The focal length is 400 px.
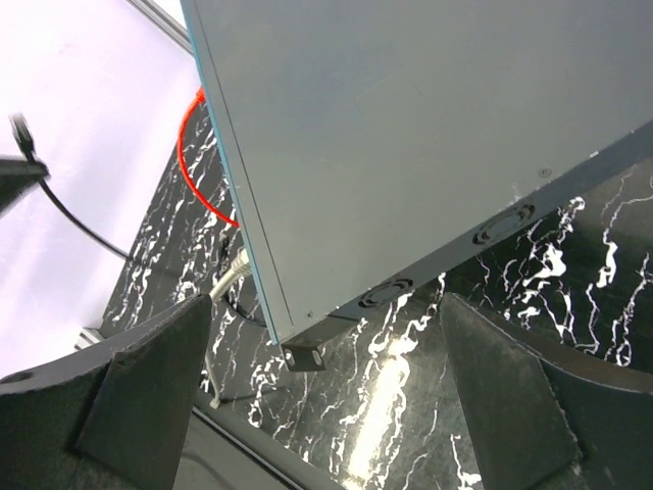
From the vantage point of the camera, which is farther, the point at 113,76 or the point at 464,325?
the point at 113,76

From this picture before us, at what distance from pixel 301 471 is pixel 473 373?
0.517 meters

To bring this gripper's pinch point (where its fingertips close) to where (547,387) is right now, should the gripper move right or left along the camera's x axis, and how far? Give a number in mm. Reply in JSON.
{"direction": "right", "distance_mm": 44}

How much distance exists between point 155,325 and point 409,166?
0.577 ft

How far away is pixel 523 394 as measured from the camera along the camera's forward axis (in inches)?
3.44

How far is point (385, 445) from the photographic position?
1.642 ft

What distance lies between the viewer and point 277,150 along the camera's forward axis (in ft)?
1.008

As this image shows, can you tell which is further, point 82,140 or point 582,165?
point 82,140

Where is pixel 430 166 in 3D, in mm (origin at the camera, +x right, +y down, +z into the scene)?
(58, -48, 231)

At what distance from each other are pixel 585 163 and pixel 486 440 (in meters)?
0.146

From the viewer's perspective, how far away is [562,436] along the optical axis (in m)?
0.073

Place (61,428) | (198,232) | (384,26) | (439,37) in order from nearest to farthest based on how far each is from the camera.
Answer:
1. (61,428)
2. (439,37)
3. (384,26)
4. (198,232)

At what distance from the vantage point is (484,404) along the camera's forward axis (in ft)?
0.360

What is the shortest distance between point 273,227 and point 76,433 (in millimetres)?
225

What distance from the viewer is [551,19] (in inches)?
8.35

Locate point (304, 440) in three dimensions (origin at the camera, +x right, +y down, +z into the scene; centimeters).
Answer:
(-3.7, 26.9, 56.0)

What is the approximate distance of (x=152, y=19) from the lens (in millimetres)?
886

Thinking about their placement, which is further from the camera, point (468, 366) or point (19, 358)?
point (19, 358)

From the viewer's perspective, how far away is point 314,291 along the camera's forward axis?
0.256m

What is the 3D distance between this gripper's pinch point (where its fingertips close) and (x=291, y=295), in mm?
120

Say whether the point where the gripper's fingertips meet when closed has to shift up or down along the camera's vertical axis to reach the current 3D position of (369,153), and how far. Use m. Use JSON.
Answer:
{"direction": "up", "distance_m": 0.081}

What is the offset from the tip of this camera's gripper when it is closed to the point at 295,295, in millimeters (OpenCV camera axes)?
(-21, 11, 115)

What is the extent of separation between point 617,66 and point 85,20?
95.0 centimetres

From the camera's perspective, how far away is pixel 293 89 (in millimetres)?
315

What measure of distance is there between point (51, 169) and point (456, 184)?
88.1 centimetres

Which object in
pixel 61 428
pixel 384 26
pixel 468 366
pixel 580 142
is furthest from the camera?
pixel 384 26

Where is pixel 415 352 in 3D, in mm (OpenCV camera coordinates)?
(110, 133, 515)
